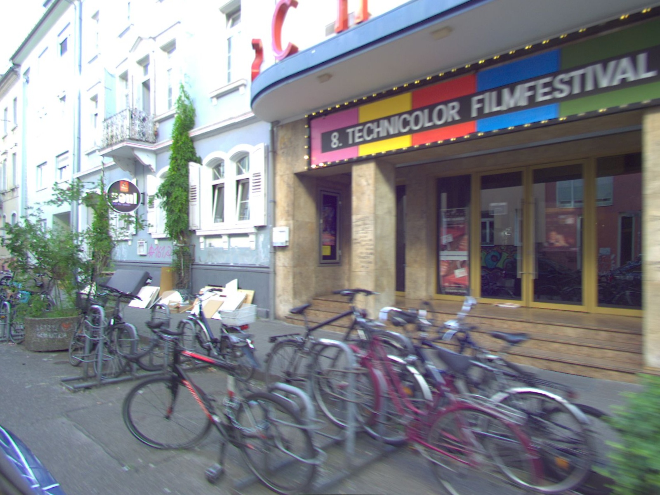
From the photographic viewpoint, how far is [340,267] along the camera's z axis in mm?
9483

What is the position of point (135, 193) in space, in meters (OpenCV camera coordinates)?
(-5.97, -1.62, 12.88)

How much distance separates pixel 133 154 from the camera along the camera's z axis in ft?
39.9

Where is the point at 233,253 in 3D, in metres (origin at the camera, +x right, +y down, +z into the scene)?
(-2.27, 0.13, 9.77)

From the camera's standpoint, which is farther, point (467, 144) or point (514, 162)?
point (514, 162)

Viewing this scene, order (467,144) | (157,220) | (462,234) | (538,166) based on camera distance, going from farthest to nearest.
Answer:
(157,220), (462,234), (538,166), (467,144)

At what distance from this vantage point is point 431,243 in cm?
830

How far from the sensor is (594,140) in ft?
20.2

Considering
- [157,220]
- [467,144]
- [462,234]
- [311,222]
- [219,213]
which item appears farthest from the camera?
[157,220]

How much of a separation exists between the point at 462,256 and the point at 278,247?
3.71 m

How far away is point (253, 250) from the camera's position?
9.26 m

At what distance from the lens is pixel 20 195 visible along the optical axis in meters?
23.9

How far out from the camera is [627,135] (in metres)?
5.89

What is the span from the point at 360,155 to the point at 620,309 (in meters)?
4.72

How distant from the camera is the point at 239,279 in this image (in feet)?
31.2

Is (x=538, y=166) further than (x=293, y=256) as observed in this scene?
No

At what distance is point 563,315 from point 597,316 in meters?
0.47

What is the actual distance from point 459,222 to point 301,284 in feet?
11.1

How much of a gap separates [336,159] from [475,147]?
7.95ft

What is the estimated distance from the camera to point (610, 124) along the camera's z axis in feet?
16.7

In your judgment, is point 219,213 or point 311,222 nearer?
point 311,222

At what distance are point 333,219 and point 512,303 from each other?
13.8ft

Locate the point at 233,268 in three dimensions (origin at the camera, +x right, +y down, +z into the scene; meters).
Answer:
(-2.24, 0.48, 9.66)
